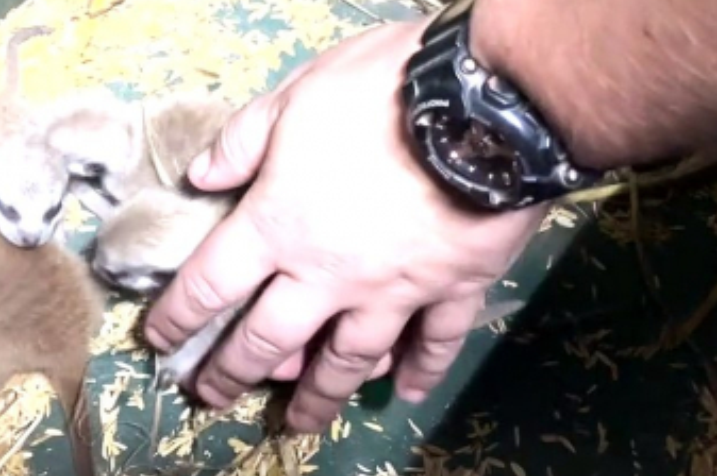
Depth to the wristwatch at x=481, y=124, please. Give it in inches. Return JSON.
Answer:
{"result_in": 17.1}
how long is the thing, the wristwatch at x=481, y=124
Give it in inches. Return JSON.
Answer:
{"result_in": 2.0}
